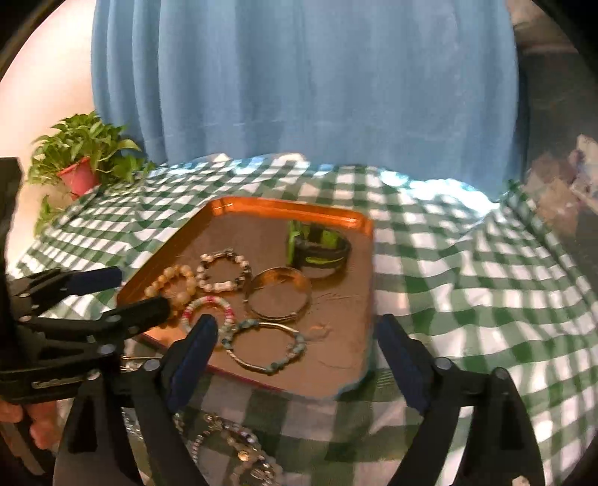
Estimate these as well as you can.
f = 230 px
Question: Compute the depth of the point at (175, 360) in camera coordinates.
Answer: 6.8 cm.

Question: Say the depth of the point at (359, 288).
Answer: 21.7 cm.

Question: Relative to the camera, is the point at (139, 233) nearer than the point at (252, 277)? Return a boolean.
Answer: False

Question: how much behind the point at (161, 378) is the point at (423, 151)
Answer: 30.9 cm.

